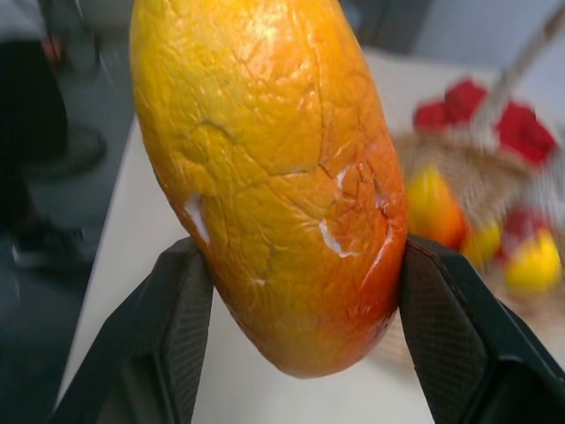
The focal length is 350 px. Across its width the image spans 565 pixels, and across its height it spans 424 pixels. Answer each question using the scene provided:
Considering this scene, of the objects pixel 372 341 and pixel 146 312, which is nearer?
pixel 146 312

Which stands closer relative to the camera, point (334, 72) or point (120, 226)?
point (334, 72)

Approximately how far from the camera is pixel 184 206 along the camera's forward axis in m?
0.070

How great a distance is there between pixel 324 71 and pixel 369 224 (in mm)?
32

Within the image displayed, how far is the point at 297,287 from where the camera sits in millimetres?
71

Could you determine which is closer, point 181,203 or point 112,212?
point 181,203

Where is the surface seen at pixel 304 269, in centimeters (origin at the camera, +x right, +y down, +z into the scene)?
(0.5, 1.2, 7.0)

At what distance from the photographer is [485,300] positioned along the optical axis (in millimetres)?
64

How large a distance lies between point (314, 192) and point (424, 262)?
0.101ft

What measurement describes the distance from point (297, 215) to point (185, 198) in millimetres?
22

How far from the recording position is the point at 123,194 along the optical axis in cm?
35.6

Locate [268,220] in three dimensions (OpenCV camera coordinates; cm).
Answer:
(-0.2, 0.2, 6.6)

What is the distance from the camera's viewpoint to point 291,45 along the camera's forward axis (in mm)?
62

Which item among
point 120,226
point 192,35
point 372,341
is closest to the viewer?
point 192,35

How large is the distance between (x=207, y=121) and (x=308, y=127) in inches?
0.72

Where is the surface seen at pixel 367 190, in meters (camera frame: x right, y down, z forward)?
(0.019, -0.004, 0.072)

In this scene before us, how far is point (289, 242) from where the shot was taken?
0.067m

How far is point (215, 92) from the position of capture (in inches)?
2.42

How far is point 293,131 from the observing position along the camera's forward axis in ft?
0.207

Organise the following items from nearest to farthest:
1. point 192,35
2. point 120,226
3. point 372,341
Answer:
point 192,35 < point 372,341 < point 120,226

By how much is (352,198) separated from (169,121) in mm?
38

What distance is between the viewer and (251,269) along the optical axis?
2.79 inches
